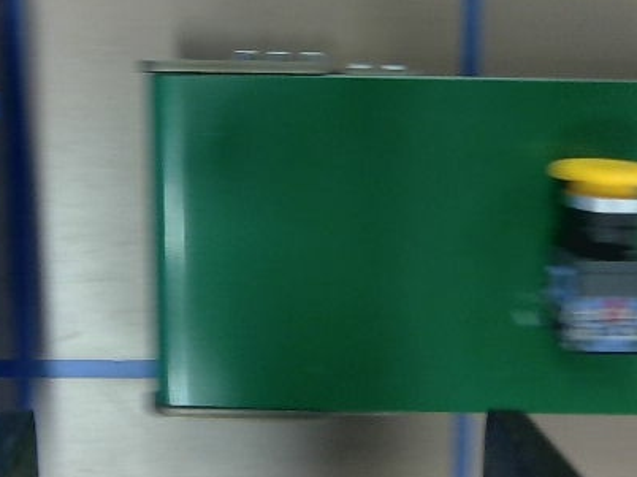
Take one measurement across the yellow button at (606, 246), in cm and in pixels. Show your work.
Physical span ≈ 8.4 cm
Opposite edges: (604, 354), (609, 159)
Apparent span = √((609 - 604)² + (354 - 159)²) = 195 px
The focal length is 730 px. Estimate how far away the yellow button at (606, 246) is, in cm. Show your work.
Depth = focal length × physical span / apparent span = 730 × 8.4 / 195 = 31.4 cm
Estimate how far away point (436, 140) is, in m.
0.317
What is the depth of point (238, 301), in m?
0.327
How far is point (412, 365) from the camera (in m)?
0.327
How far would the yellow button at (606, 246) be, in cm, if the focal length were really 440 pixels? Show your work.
Depth = focal length × physical span / apparent span = 440 × 8.4 / 195 = 19.0 cm
